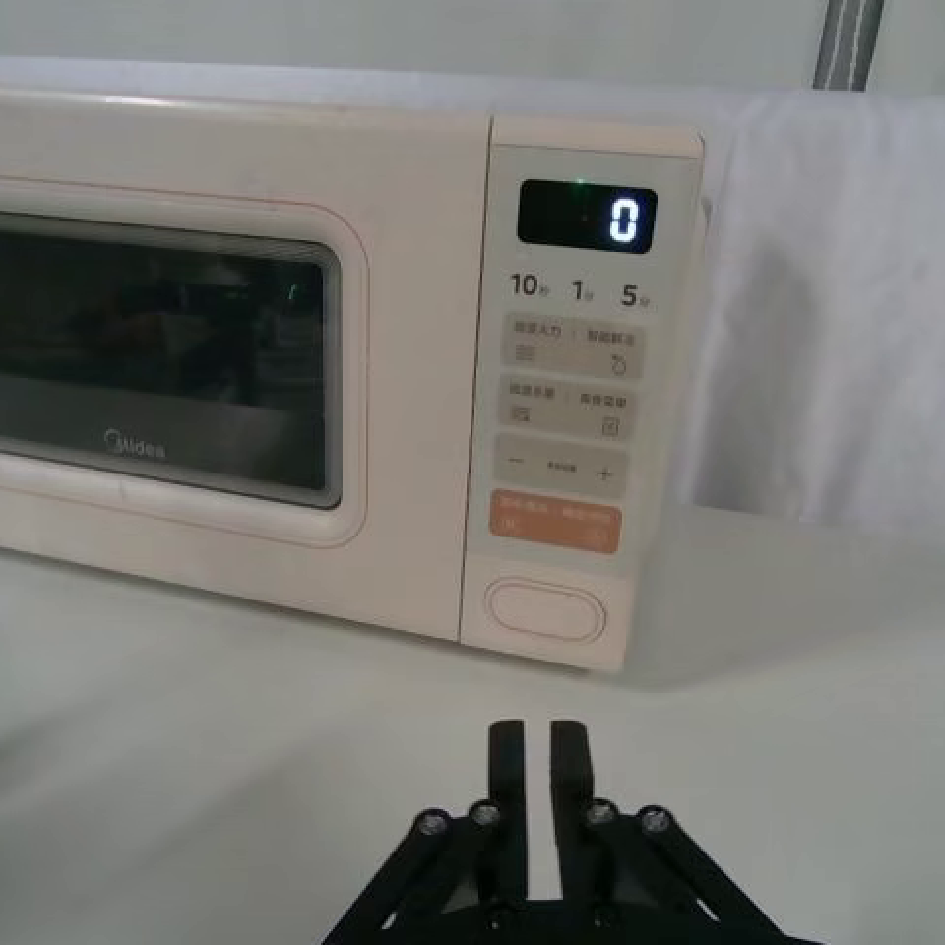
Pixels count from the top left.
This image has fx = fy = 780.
Q: The button @ <560, 611> length, in centimeters? A rough figure will do. Tell me briefly.
A: close to 6cm
Q: Give me the depth of the button @ <560, 611>. Give it in centimeters. A rough figure will do. Tell me briefly.
A: Looks like 36cm.
